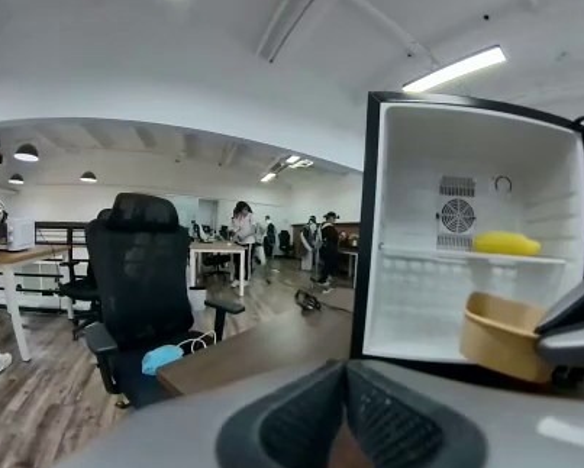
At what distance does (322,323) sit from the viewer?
560mm

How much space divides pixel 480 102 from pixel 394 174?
25.8 cm

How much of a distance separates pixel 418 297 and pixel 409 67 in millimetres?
3414

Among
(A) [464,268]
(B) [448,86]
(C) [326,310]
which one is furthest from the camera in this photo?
(B) [448,86]

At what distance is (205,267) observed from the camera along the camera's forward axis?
4456 mm

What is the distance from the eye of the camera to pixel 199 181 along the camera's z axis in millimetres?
4757

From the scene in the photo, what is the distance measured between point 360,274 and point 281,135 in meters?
3.071

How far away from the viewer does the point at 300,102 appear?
3.093m

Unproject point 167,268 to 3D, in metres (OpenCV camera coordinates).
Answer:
(-0.645, 0.167, 1.088)

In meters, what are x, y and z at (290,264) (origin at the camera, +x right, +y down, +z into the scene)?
(-0.048, 0.768, 5.546)

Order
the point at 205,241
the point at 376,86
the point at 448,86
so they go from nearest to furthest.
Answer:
the point at 448,86 → the point at 376,86 → the point at 205,241

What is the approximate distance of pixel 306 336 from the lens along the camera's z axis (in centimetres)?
48.5

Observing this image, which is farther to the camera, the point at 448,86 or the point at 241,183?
the point at 241,183

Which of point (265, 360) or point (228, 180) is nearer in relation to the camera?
point (265, 360)

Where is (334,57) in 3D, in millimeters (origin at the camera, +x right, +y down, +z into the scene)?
(468, -2501, 2618)

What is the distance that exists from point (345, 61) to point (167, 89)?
234.0cm

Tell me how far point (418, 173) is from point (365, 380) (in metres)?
0.523

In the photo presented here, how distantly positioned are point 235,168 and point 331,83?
289.8 cm

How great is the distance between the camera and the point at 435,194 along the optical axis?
17.81 inches

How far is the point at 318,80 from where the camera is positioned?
3.145 metres

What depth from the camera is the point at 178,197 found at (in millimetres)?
4563

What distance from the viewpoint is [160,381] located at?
1.052 ft
